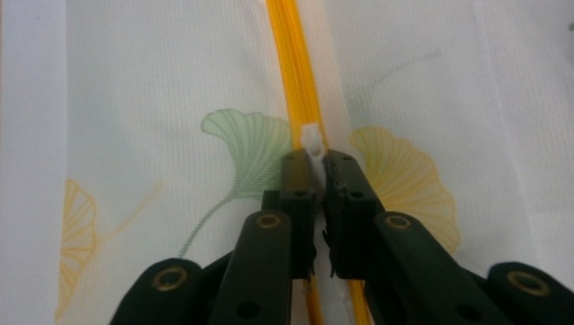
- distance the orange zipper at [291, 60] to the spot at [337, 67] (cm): 2.0
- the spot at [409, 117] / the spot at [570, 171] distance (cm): 7.7
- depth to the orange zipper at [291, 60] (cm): 11.4
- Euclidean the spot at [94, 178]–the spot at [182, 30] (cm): 7.8
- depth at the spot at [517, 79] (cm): 13.7
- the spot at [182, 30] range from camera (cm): 13.7
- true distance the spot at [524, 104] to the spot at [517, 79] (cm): 1.3
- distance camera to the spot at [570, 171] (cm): 12.5
